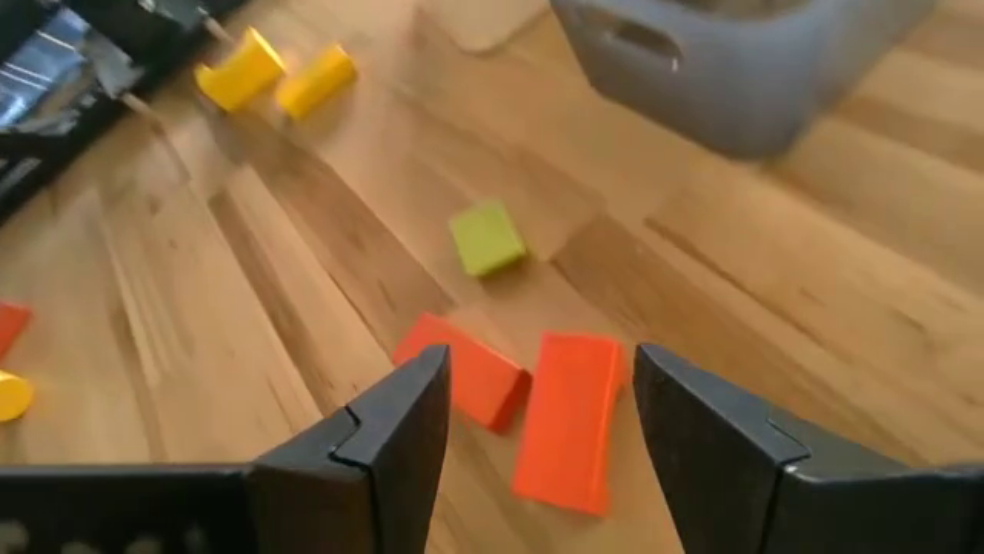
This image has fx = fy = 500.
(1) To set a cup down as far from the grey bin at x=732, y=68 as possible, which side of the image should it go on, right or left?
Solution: left
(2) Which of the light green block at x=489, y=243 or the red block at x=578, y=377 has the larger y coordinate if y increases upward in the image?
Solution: the light green block
